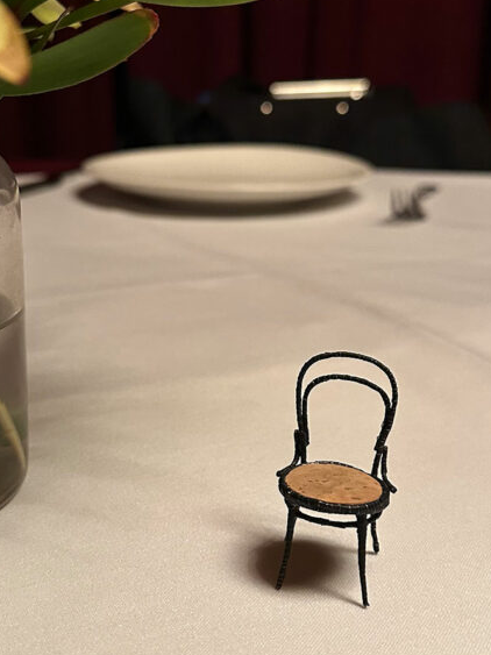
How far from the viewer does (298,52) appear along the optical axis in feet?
8.55

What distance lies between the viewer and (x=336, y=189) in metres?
1.01

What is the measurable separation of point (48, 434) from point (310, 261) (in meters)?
0.39

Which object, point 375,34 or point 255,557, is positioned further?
point 375,34

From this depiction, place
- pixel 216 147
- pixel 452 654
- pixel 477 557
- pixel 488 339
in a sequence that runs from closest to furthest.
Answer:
pixel 452 654 → pixel 477 557 → pixel 488 339 → pixel 216 147

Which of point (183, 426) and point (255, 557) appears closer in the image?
point (255, 557)

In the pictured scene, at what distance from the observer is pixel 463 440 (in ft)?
1.74

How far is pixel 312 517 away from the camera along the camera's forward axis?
1.35 feet

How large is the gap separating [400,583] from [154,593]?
0.30 feet

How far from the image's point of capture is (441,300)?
0.76m

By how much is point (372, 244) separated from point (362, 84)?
79 centimetres

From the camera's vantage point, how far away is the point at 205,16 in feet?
8.36

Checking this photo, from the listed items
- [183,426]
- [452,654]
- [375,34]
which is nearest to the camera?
[452,654]

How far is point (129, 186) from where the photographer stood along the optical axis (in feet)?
3.27

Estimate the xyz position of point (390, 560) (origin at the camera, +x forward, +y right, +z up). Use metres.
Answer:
(0.41, 0.06, -0.09)

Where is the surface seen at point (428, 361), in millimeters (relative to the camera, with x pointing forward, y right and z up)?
(638, 110, -20)

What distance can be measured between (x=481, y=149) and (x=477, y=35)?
3.33 ft

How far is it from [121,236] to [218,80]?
1760 mm

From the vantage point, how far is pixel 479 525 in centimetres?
44

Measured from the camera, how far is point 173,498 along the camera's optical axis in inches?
18.1

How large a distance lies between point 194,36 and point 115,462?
2214 mm

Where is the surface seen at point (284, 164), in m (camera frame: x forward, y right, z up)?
(1.15, 0.04, 0.18)
